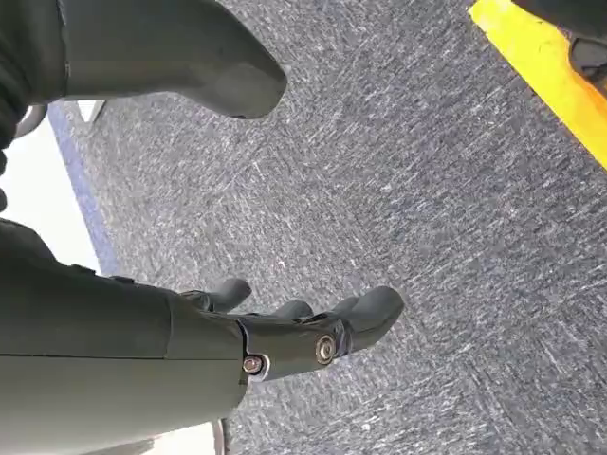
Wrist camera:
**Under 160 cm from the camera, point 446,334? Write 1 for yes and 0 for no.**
1

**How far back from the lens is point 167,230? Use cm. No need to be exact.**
About 109 cm from the camera.

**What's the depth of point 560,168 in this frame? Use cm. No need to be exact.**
It's about 53 cm away.

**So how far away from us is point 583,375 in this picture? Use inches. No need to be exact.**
Somewhere near 21 in.

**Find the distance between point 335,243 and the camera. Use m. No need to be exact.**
Depth: 0.76 m.

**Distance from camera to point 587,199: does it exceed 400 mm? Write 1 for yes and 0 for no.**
1

